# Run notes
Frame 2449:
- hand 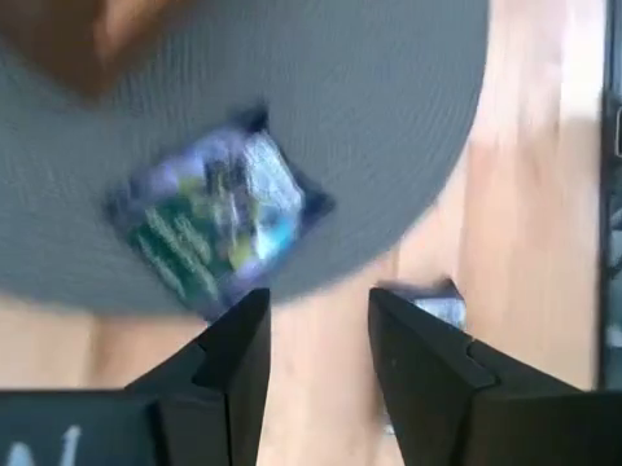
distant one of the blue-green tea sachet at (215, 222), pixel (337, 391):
pixel (337, 391)
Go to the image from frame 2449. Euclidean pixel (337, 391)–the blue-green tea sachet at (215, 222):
0.10 m
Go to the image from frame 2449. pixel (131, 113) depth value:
0.15 m
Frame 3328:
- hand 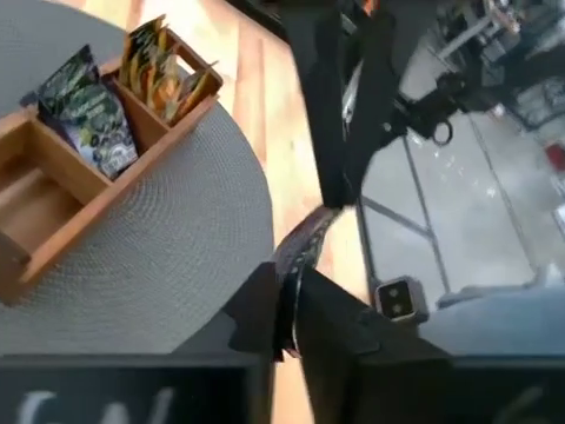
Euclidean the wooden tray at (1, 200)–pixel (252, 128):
0.29 m
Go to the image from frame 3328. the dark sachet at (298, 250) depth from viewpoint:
0.11 m
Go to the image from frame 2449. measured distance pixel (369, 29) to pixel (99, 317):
0.19 m
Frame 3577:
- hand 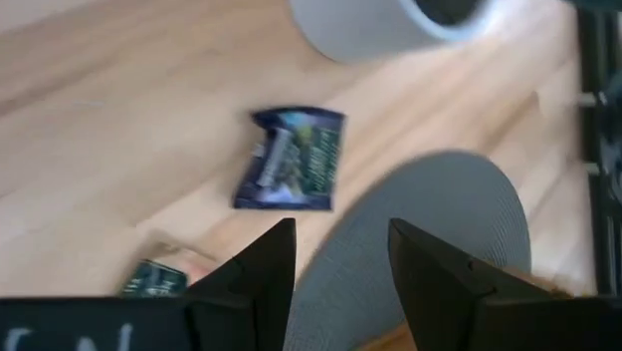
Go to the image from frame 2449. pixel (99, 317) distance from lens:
0.14 m
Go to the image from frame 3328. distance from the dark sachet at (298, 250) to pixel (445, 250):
2.69 m
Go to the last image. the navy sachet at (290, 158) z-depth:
0.19 m
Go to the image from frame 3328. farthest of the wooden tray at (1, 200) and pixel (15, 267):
the wooden tray at (1, 200)
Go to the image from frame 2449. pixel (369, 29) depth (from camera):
0.22 m
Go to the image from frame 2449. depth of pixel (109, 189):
0.15 m
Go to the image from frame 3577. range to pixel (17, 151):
0.13 m
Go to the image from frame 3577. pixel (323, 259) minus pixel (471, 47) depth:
-0.06 m
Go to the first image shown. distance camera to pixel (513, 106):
0.28 m
